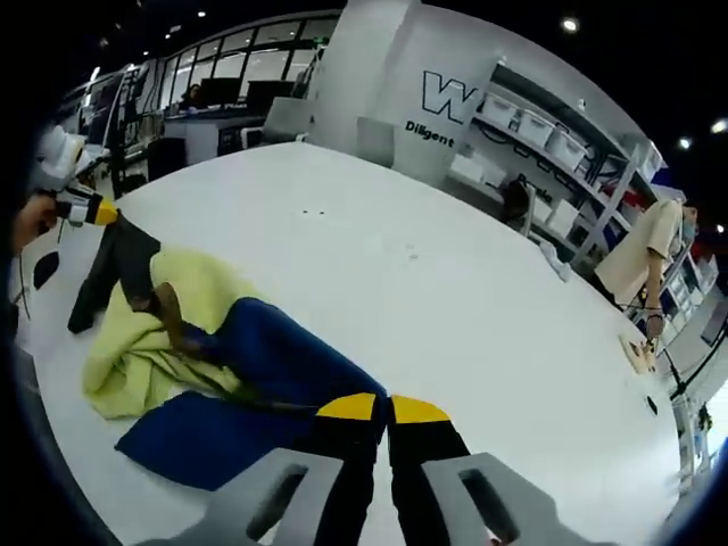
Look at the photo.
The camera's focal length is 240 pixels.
does the camera sit more than 0.87 metres from the table located at <432, 284>
No.

Nearer to camera: the garment located at <193, 364>, or the spot at pixel <353, 116>?
The garment located at <193, 364>.

How much distance separates the camera from the spot at pixel <516, 406>? No need to be exact.
0.25 metres.

Say which is nearer to the lens: the spot at pixel <300, 393> or the spot at pixel <340, 100>.
The spot at pixel <300, 393>.

Length of the straight line joining the spot at pixel <516, 406> and the spot at pixel <524, 152>? No need to be exact.
2.60 metres.

